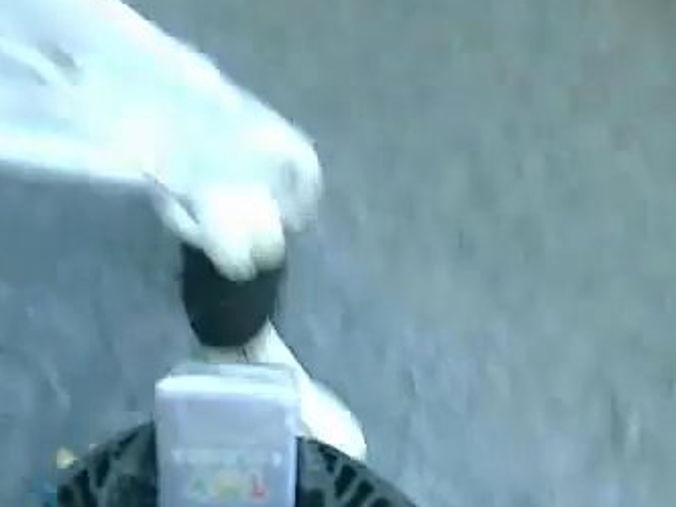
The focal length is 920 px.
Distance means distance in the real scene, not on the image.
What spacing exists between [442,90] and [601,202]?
70 mm

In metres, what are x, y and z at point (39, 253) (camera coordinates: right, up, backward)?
(-0.098, 0.000, -0.298)

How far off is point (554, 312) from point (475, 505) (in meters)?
0.073

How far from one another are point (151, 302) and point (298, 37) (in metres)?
0.119

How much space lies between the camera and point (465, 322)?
309mm

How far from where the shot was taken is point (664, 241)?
33.2 centimetres

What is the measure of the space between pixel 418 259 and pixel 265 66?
0.093m

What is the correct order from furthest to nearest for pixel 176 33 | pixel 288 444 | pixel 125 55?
pixel 176 33, pixel 125 55, pixel 288 444

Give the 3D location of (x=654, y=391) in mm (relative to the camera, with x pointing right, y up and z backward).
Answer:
(103, -46, -308)

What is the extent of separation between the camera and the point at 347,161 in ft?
1.079

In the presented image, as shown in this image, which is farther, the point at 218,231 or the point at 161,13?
the point at 161,13

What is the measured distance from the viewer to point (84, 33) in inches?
5.61

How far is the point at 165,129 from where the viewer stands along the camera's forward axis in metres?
0.150

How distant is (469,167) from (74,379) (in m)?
0.156

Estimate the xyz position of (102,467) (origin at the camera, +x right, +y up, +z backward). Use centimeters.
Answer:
(-3.1, -2.8, -11.7)

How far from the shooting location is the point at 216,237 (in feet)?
0.512

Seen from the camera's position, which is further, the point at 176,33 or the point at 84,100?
the point at 176,33

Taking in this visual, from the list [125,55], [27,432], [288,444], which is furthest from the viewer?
[27,432]

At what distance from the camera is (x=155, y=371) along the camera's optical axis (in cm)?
28.6

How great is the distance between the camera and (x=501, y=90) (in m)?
0.350

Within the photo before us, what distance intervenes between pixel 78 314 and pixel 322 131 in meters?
0.109

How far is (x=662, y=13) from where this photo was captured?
0.374 metres

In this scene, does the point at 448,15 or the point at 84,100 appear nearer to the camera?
the point at 84,100
